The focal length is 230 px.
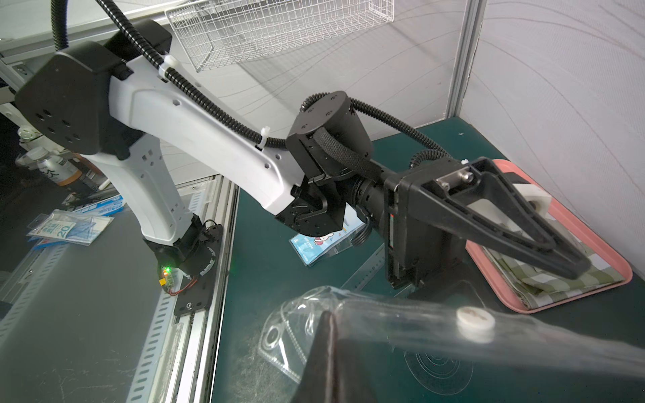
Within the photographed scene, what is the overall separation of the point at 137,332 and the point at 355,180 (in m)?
0.53

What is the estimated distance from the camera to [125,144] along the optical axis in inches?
9.11

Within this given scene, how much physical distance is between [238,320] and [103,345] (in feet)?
0.88

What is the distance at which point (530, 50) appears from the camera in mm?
488

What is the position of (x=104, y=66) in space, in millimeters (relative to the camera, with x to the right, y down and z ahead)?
(-172, -92, 172)

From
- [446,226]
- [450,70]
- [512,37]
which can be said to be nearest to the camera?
[446,226]

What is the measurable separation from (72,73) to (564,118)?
2.426 ft

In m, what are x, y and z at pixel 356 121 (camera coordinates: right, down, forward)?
(0.025, -0.065, 0.210)

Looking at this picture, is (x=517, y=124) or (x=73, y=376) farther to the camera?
(x=517, y=124)

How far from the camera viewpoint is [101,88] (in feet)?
0.58

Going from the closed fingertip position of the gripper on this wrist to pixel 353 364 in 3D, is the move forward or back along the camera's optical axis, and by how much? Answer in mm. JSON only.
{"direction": "back", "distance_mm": 28}

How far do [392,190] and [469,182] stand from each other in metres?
0.05

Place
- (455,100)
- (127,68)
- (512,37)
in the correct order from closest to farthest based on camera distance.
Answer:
(127,68) → (512,37) → (455,100)

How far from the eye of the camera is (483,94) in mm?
635

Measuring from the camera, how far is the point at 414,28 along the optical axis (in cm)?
56.2

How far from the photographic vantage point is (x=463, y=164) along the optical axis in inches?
6.16

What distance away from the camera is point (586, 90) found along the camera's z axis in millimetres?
418

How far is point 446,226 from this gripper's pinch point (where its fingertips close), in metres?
0.09

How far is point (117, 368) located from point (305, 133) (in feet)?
1.77

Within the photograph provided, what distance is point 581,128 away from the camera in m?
0.44

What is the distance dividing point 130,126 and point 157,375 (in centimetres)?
41.1

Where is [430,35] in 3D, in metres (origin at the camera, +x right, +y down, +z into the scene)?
(0.256, -0.384, 0.580)

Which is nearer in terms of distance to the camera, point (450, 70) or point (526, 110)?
point (526, 110)

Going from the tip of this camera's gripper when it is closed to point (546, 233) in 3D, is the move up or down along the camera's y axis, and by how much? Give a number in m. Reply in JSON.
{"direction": "up", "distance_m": 0.033}

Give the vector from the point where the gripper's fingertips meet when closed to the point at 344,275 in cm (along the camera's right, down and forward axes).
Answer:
(2.8, 10.0, 36.4)

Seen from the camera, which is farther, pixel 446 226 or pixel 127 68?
pixel 127 68

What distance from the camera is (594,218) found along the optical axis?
449 mm
